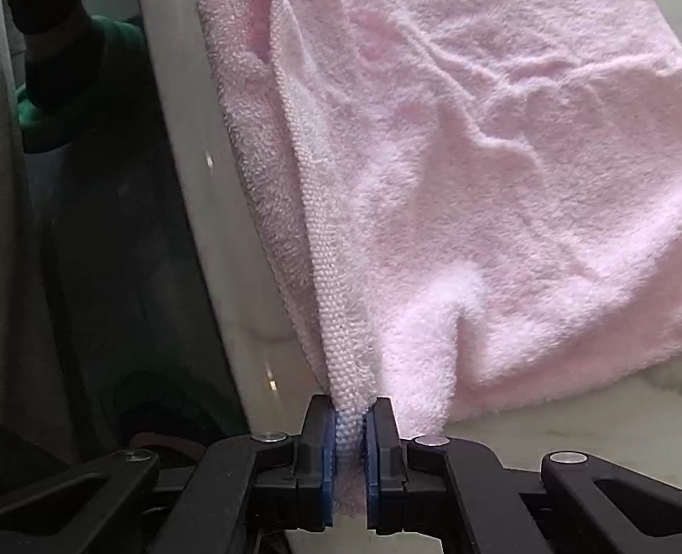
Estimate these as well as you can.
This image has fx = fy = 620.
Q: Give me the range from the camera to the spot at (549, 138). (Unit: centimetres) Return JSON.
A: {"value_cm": 28.9}
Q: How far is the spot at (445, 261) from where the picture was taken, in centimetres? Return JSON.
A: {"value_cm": 26.8}
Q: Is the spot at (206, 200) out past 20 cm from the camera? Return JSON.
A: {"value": true}
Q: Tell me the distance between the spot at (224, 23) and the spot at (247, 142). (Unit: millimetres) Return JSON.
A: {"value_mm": 35}
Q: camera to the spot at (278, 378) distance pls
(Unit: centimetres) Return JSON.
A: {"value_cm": 27.7}
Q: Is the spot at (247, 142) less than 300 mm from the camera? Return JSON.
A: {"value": true}
